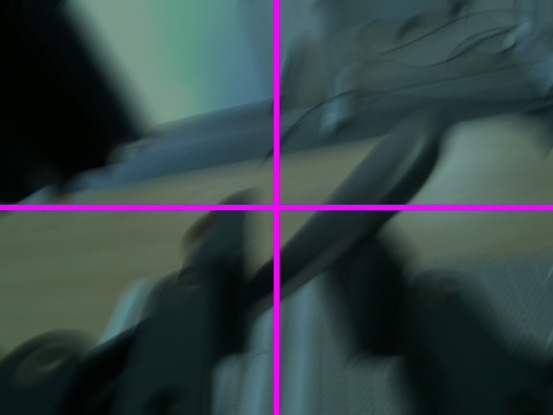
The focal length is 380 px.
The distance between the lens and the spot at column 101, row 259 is 32.9cm.
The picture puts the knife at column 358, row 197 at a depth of 6.9cm.
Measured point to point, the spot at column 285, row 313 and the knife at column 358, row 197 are 17.8cm apart.
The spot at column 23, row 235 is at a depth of 40.3cm.
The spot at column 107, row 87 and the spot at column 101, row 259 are 170.1cm apart.
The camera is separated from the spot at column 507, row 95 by 134.3cm.
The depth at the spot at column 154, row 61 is 168.7cm.
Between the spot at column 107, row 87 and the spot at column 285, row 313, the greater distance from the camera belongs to the spot at column 107, row 87.
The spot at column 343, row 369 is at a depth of 19.9cm.
